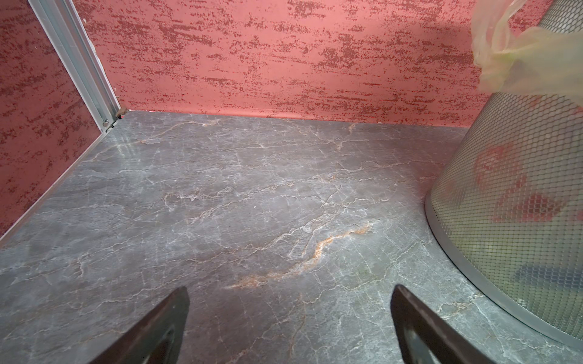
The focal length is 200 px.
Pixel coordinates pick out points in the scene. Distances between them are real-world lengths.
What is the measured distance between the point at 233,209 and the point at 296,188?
88mm

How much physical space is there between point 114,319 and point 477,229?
1.087ft

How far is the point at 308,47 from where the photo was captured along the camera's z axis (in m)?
0.362

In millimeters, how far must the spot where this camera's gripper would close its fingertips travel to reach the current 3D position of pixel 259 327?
101

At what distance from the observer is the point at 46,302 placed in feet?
0.545

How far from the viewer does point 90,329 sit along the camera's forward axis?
0.516 ft

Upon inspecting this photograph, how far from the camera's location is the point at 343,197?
28.3 cm

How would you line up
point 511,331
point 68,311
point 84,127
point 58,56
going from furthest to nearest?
point 84,127 > point 58,56 > point 511,331 > point 68,311

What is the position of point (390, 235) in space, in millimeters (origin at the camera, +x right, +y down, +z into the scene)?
(122, 61, 247)

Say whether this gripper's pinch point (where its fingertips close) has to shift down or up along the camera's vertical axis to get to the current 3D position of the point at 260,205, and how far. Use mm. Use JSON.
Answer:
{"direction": "up", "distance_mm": 22}

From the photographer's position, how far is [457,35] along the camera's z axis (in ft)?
1.212

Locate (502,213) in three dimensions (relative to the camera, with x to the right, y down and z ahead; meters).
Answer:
(0.187, 0.027, 0.179)

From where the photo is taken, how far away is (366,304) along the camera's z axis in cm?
19.1

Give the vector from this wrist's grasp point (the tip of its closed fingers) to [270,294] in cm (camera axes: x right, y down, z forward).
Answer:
(-1.6, 4.6, 9.4)

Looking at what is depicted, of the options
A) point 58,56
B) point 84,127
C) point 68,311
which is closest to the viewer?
point 68,311

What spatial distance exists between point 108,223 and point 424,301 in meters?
0.332

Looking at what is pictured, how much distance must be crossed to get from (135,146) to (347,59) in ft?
1.262

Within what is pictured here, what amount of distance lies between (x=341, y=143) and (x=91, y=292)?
1.193 ft

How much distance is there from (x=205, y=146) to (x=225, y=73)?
146 millimetres

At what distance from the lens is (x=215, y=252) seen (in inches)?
8.28

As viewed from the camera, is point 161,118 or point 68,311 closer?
point 68,311

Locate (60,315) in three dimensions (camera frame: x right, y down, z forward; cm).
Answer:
(-18.1, 10.0, 16.2)

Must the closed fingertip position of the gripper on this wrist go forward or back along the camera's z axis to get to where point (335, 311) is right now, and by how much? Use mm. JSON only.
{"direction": "forward", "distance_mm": 90}

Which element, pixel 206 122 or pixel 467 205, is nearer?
pixel 467 205

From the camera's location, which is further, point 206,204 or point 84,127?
point 84,127

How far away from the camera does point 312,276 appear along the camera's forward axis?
0.668 feet

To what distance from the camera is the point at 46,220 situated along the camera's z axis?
0.706ft
